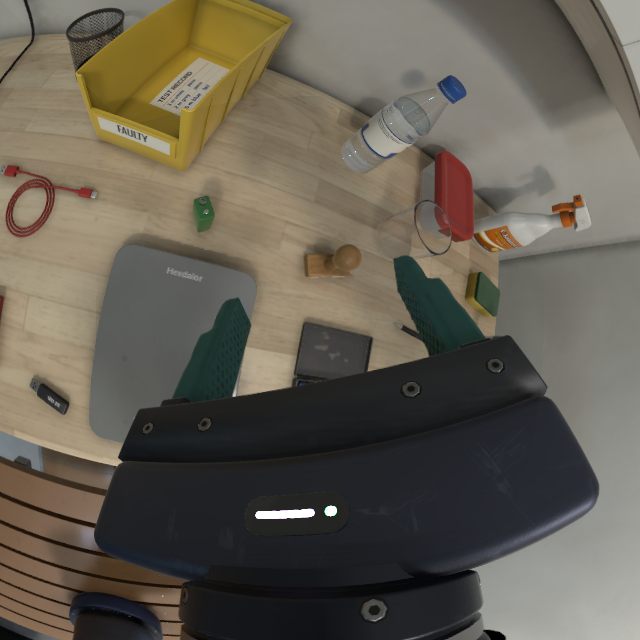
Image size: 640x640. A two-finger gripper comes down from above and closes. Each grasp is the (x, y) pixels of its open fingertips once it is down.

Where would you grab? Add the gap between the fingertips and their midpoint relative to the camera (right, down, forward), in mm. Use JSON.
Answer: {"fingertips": [[46, 412], [55, 380]], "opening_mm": 44, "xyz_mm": [-309, 88, 215]}

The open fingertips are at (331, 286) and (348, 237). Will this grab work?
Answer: Yes

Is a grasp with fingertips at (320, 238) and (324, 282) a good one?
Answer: No

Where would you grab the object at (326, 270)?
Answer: [[339, 240], [342, 282]]

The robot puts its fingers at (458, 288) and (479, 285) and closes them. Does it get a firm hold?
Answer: No

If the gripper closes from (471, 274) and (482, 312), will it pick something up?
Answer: No

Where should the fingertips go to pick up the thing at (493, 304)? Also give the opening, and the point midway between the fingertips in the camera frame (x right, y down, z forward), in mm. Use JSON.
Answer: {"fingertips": [[469, 267], [470, 310]], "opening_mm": 89, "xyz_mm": [306, -64, 524]}

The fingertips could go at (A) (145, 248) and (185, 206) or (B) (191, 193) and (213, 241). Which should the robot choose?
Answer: B

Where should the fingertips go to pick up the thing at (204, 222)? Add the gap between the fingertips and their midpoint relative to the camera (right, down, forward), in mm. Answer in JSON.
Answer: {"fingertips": [[185, 222], [218, 212]], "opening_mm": 40, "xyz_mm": [-133, -116, 289]}

